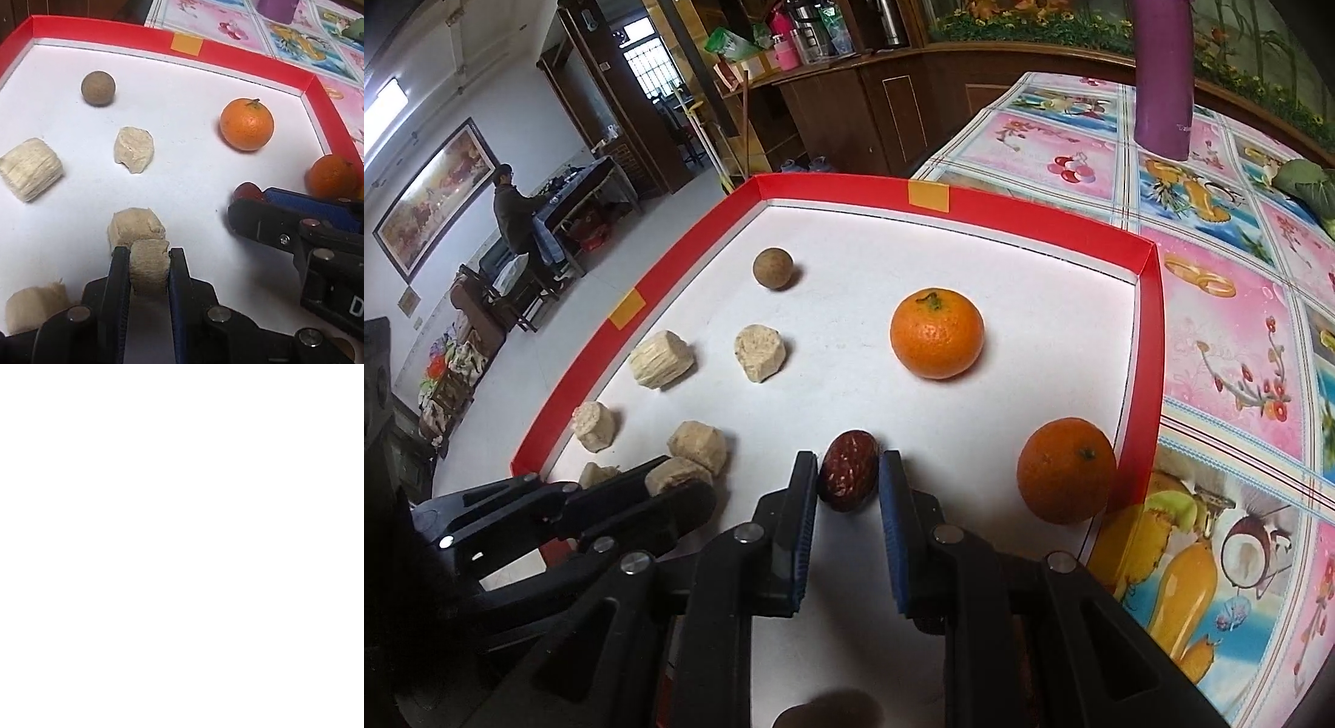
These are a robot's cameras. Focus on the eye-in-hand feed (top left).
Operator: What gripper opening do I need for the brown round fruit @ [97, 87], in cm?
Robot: 2.2 centimetres.
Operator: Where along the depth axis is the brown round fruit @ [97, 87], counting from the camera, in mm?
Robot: 182 millimetres.
